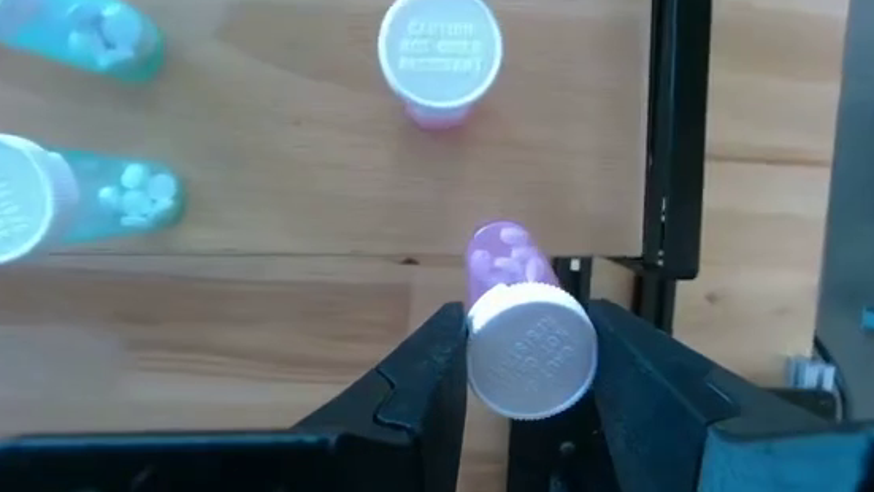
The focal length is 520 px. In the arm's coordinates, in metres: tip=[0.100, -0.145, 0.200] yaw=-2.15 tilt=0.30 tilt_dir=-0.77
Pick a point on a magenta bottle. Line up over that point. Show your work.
Magenta bottle: at (521, 324)
Going straight down, the gripper lands at: (534, 321)
Offset right in the image ≈ -0.005 m
Offset up in the image ≈ 0.003 m
Image right, in the arm's axes = (cos(yaw), sin(yaw)) = (cos(-2.15), sin(-2.15)) = (-0.547, -0.837)
Image up, in the arm's axes = (-sin(yaw), cos(yaw)) = (0.837, -0.547)
Move = offset right × image right + offset up × image up = -0.005 × (-0.547, -0.837) + 0.003 × (0.837, -0.547) = (0.005, 0.003) m
Target = tip + move = (0.100, -0.145) + (0.005, 0.003) = (0.105, -0.142) m
Distance to move = √(0.005² + 0.003²) = 0.006 m
Already lined up (within 0.02 m)? 0.006 < 0.02, so yes
